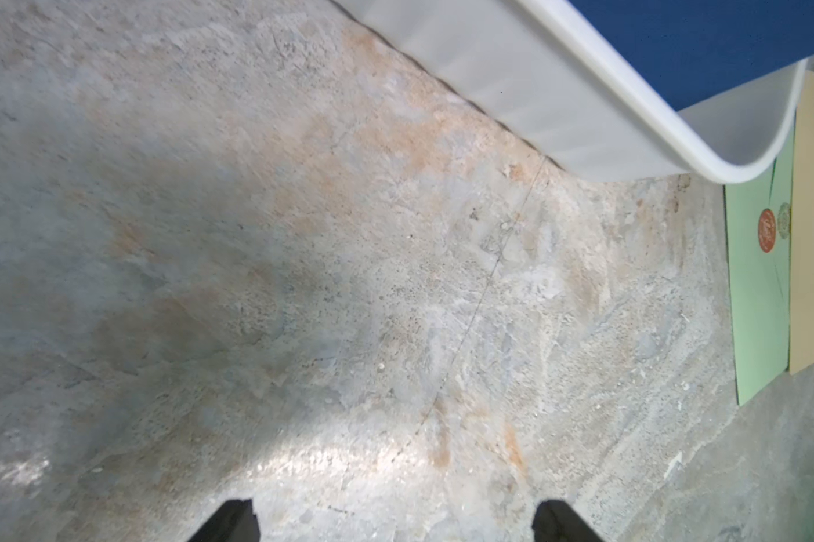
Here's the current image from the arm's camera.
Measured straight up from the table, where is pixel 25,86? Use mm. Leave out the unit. 0
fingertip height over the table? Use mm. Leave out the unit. 56
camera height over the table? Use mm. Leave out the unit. 138
